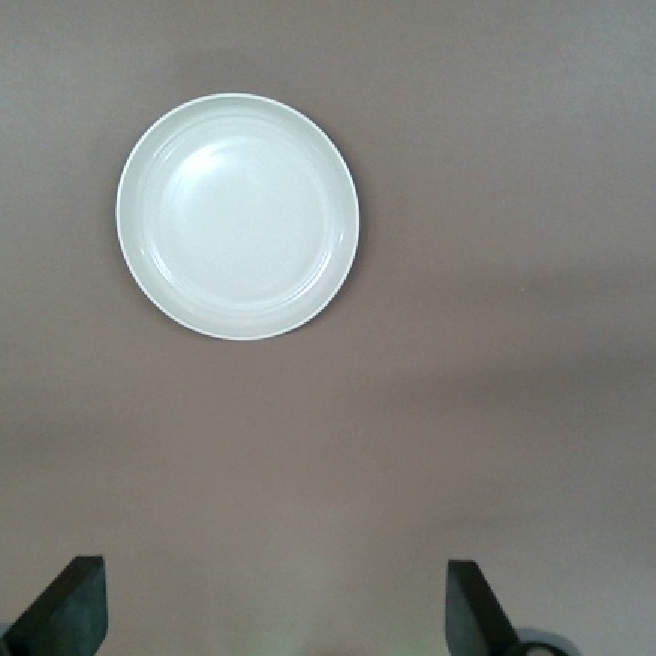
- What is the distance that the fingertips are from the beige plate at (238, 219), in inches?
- 15.0 in
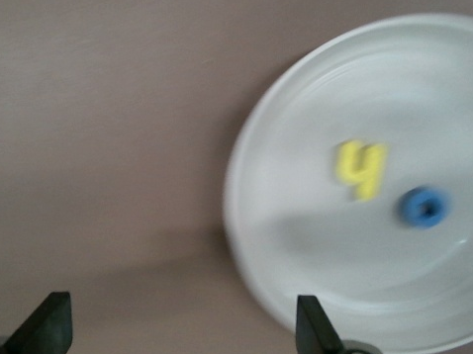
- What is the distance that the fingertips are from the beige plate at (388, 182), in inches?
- 5.7 in
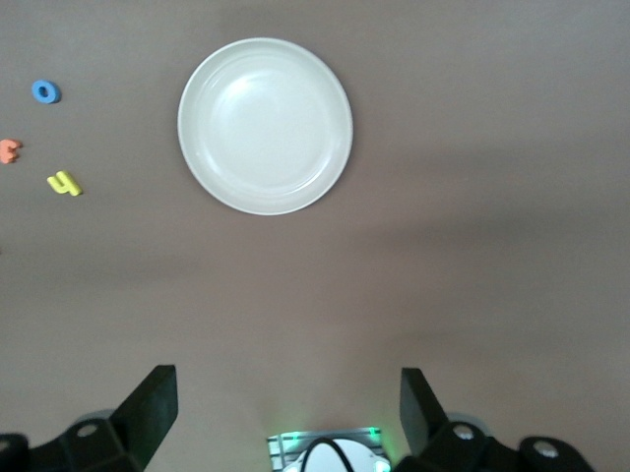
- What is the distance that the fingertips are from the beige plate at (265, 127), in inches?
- 13.8 in
